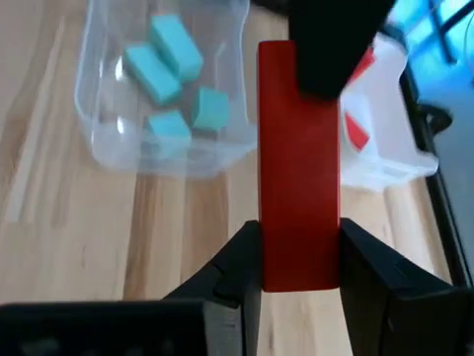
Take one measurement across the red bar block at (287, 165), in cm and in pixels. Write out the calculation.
Actual size ≈ 2.4 cm
Edges: (258, 166), (338, 165)
Size in pixels = √((338 − 258)² + (166 − 165)²) = 80 px
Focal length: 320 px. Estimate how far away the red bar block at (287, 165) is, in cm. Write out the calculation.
Distance = focal length × actual size / size in pixels = 320 × 2.4 / 80 = 9.6 cm
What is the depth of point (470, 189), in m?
2.226
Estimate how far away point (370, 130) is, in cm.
47.3
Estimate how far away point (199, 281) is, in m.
0.066
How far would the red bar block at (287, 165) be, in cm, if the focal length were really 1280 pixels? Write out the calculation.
Distance = focal length × actual size / size in pixels = 1280 × 2.4 / 80 = 38.4 cm
